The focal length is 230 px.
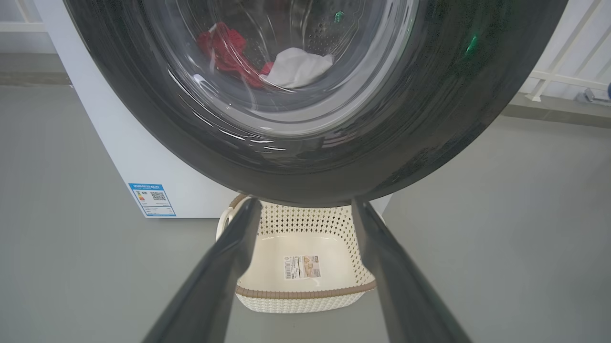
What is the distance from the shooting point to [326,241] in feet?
1.814

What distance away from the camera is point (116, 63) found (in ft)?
0.913

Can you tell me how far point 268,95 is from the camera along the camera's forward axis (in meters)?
0.406

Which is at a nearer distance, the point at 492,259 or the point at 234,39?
the point at 234,39

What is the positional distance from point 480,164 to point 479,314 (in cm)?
57.4

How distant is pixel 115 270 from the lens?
465mm

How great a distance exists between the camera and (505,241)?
601mm

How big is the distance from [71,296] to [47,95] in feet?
2.706

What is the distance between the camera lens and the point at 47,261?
45.9 centimetres

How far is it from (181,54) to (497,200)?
91.5 cm

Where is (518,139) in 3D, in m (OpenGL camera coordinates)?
(0.940, 0.115, -0.983)

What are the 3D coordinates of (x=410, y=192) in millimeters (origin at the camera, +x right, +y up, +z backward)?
(325, -84, -705)

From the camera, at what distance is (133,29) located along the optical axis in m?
0.272

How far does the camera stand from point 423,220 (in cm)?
63.1

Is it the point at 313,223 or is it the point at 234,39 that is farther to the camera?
the point at 313,223

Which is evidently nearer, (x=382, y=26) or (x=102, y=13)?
(x=102, y=13)

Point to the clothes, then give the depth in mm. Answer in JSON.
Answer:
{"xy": [229, 48], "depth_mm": 386}

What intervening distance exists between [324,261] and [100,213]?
55.7 centimetres
